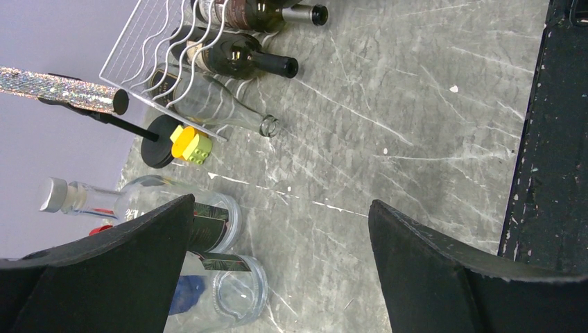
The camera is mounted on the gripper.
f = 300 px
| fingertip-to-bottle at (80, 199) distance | 0.254m |
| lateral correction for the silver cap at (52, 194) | Left 0.218m |
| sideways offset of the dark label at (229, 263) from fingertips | Left 0.071m |
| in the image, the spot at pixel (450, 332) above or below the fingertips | Below |
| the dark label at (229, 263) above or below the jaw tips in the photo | Below |
